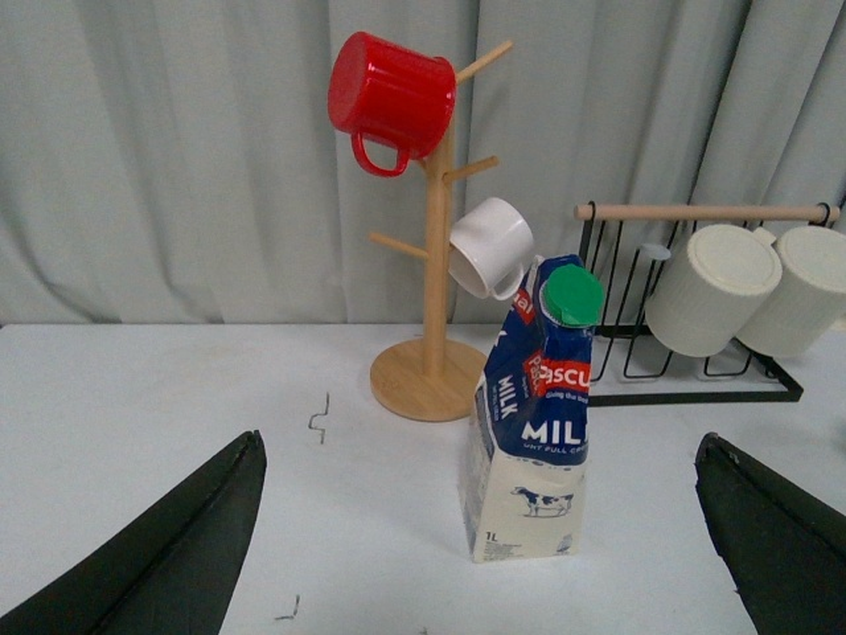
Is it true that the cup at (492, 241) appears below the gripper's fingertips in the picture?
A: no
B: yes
A
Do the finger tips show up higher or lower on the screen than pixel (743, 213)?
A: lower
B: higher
A
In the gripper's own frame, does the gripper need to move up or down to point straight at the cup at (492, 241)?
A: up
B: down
B
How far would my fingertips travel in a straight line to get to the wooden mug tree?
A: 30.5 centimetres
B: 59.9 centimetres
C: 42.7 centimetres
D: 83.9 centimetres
C
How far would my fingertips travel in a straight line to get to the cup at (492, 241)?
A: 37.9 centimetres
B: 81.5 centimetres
A
